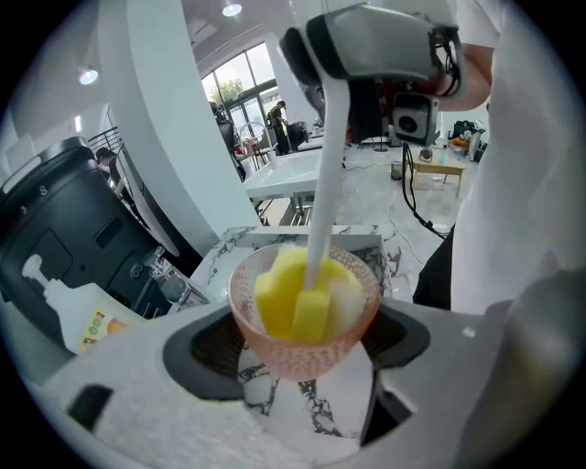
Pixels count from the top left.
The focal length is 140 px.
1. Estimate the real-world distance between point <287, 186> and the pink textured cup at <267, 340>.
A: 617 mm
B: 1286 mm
A: 617 mm
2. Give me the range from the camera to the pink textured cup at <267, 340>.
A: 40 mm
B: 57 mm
B: 57 mm
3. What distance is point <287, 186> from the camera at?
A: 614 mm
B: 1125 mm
A: 614 mm
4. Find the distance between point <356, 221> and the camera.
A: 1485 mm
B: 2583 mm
A: 1485 mm
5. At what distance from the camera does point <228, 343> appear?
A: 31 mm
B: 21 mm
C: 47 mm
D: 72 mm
D: 72 mm
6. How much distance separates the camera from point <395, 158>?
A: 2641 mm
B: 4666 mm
A: 2641 mm
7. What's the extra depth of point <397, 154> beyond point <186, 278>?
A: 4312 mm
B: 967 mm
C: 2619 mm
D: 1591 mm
C: 2619 mm
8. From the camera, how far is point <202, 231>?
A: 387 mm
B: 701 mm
A: 387 mm
